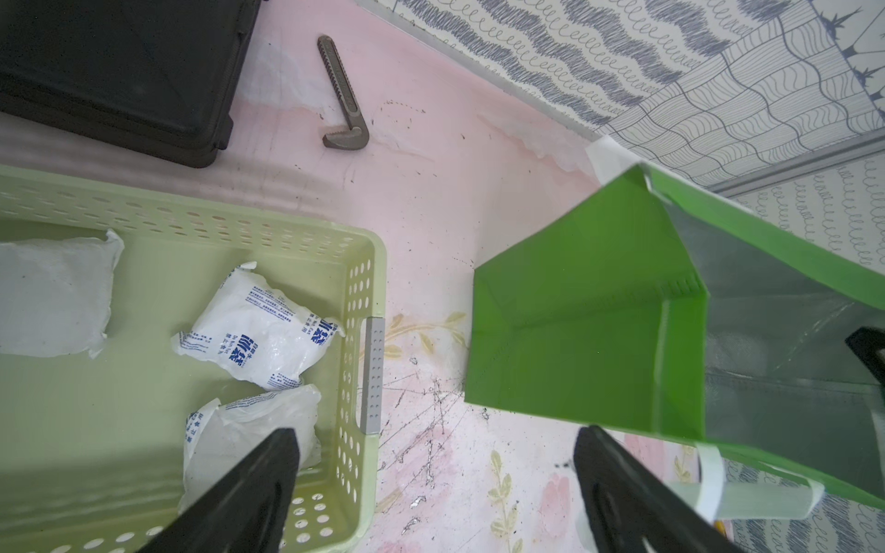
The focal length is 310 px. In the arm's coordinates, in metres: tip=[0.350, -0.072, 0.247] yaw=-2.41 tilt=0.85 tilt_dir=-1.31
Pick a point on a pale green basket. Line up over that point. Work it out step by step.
Pale green basket: pixel (374, 267)
Going straight down, the gripper lands at: (325, 388)
Gap right in the image ≈ 0.018 m
Gap up in the image ≈ 0.092 m
Image right, in the arm's axes = (cos(yaw), sin(yaw)) = (cos(-2.41), sin(-2.41)) = (-0.744, -0.668)
Image up, in the arm's axes = (-sin(yaw), cos(yaw)) = (0.668, -0.744)
Move = gap right * image right + gap up * image up = 0.018 * (-0.744, -0.668) + 0.092 * (0.668, -0.744) = (0.048, -0.080) m
Goal = tip + move = (0.350, -0.072) + (0.048, -0.080) = (0.398, -0.152) m
Distance to move = sqrt(0.048^2 + (-0.080)^2) = 0.093 m
Lined up before moving (within 0.02 m)? 0.093 >= 0.02, so no
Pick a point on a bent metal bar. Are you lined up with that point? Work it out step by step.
Bent metal bar: pixel (342, 96)
Going straight down, the gripper lands at: (325, 388)
Gap right in the image ≈ -0.011 m (as if seen from straight overhead; perspective puts the point's pixel right of the landing spot)
Gap up in the image ≈ 0.288 m
Image right, in the arm's axes = (cos(yaw), sin(yaw)) = (cos(-2.41), sin(-2.41)) = (-0.744, -0.668)
Image up, in the arm's axes = (-sin(yaw), cos(yaw)) = (0.668, -0.744)
Move = gap right * image right + gap up * image up = -0.011 * (-0.744, -0.668) + 0.288 * (0.668, -0.744) = (0.201, -0.207) m
Goal = tip + move = (0.350, -0.072) + (0.201, -0.207) = (0.551, -0.279) m
Distance to move = sqrt(0.201^2 + (-0.207)^2) = 0.289 m
Lined up (within 0.02 m)? 0.289 >= 0.02, so no
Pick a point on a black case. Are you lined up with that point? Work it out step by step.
Black case: pixel (120, 72)
Going straight down, the gripper lands at: (325, 388)
Gap right in the image ≈ -0.162 m
Gap up in the image ≈ 0.200 m
Image right, in the arm's axes = (cos(yaw), sin(yaw)) = (cos(-2.41), sin(-2.41)) = (-0.744, -0.668)
Image up, in the arm's axes = (-sin(yaw), cos(yaw)) = (0.668, -0.744)
Move = gap right * image right + gap up * image up = -0.162 * (-0.744, -0.668) + 0.200 * (0.668, -0.744) = (0.254, -0.041) m
Goal = tip + move = (0.350, -0.072) + (0.254, -0.041) = (0.604, -0.113) m
Distance to move = sqrt(0.254^2 + (-0.041)^2) = 0.257 m
Lined up (within 0.02 m)? 0.257 >= 0.02, so no
